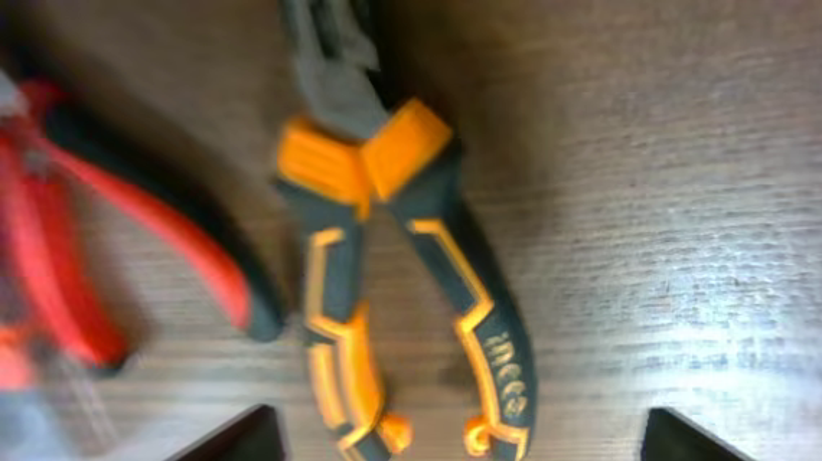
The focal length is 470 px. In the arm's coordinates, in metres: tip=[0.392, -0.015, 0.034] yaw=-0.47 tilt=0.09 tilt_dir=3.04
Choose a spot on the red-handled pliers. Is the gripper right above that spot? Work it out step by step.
Red-handled pliers: at (59, 144)
Where the gripper would land: (465, 351)
Error right in the picture ≈ -0.100 m
Error up in the picture ≈ 0.048 m
Picture right, in the arm's axes = (cos(yaw), sin(yaw)) = (cos(-0.47), sin(-0.47)) = (0.892, -0.453)
Picture up, in the arm's axes = (-sin(yaw), cos(yaw)) = (0.453, 0.892)
Move = error right · picture right + error up · picture up = -0.100 · (0.892, -0.453) + 0.048 · (0.453, 0.892) = (-0.067, 0.088) m
Goal = tip + move = (0.392, -0.015) + (-0.067, 0.088) = (0.325, 0.073) m
Distance to move = √((-0.067)² + 0.088²) = 0.111 m
Lined up (within 0.02 m)? 0.111 ≥ 0.02, so no
